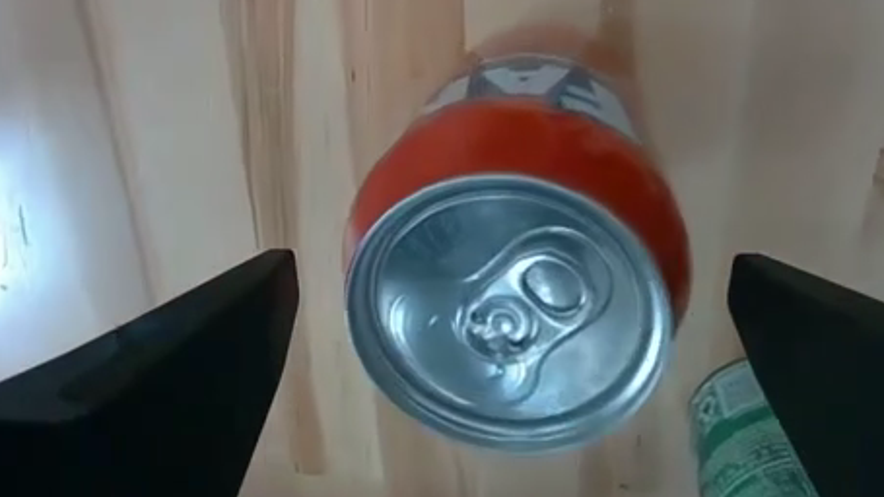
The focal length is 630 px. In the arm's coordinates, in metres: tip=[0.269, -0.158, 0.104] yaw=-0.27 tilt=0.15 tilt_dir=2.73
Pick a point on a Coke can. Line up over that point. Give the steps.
Coke can: pixel (519, 278)
Spot straight below the gripper: (516, 278)
Error right in the picture ≈ 0.002 m
Error up in the picture ≈ 0.005 m
Picture right, in the arm's axes = (cos(yaw), sin(yaw)) = (cos(-0.27), sin(-0.27)) = (0.964, -0.267)
Picture up, in the arm's axes = (-sin(yaw), cos(yaw)) = (0.267, 0.964)
Move = error right × picture right + error up × picture up = 0.002 × (0.964, -0.267) + 0.005 × (0.267, 0.964) = (0.003, 0.004) m
New position = tip + move = (0.269, -0.158) + (0.003, 0.004) = (0.272, -0.154) m
Length of the move = √(0.003² + 0.004²) = 0.005 m
Lined up to begin with (within 0.02 m)? 0.005 < 0.02, so yes
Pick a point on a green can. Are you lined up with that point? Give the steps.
Green can: pixel (752, 476)
Spot straight below the gripper: (516, 278)
Error right in the picture ≈ 0.069 m
Error up in the picture ≈ -0.095 m
Picture right, in the arm's axes = (cos(yaw), sin(yaw)) = (cos(-0.27), sin(-0.27)) = (0.964, -0.267)
Picture up, in the arm's axes = (-sin(yaw), cos(yaw)) = (0.267, 0.964)
Move = error right × picture right + error up × picture up = 0.069 × (0.964, -0.267) + (-0.095) × (0.267, 0.964) = (0.041, -0.110) m
New position = tip + move = (0.269, -0.158) + (0.041, -0.110) = (0.310, -0.268) m
Length of the move = √(0.041² + (-0.110)²) = 0.117 m
Lined up (within 0.02 m)? 0.117 ≥ 0.02, so no
